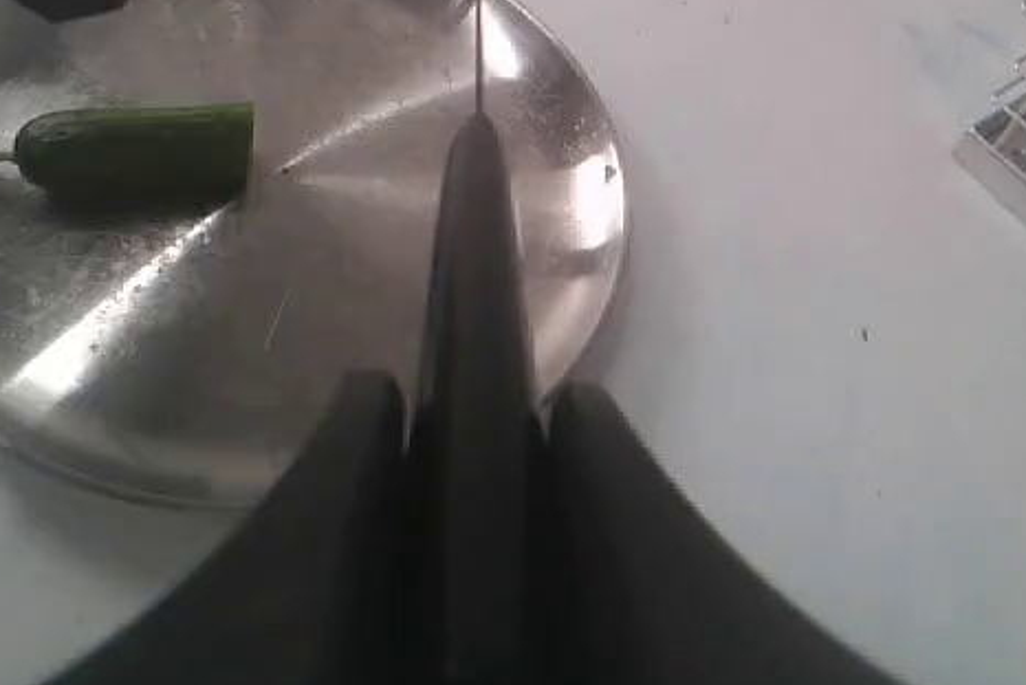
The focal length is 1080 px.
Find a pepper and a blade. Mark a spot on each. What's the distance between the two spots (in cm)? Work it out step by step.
Pepper: at (144, 148), depth: about 38.6 cm
Blade: at (476, 62), depth: about 46.2 cm
Gap in the image plane: about 12.3 cm
Depth gap = 46.2 - 38.6 = 7.6 cm
Total distance = sqrt(gap in the image plane^2 + depth gap^2) = sqrt(12.3^2 + 7.6^2) = 14.5 cm
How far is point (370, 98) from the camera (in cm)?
44.5
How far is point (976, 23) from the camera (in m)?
0.57
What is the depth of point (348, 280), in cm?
38.7
